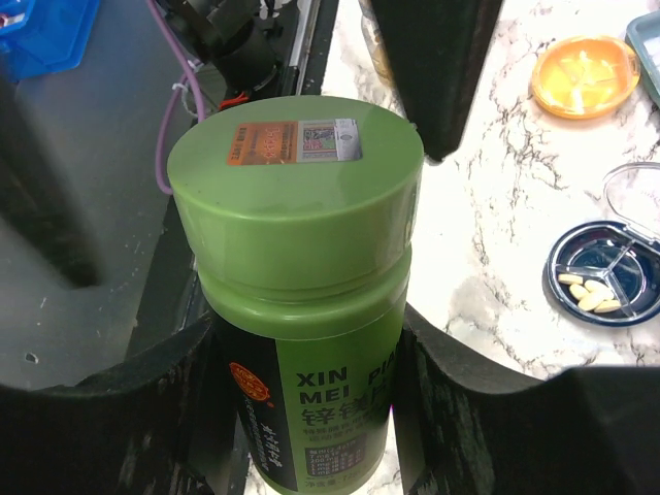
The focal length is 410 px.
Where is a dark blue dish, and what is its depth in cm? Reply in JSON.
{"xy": [601, 252], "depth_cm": 28.3}
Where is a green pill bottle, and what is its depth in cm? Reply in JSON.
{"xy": [296, 188], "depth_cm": 6.5}
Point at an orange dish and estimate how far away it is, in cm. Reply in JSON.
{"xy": [585, 76], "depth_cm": 32.4}
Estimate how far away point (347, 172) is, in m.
0.069
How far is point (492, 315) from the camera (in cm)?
30.3
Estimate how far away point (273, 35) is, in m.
0.471
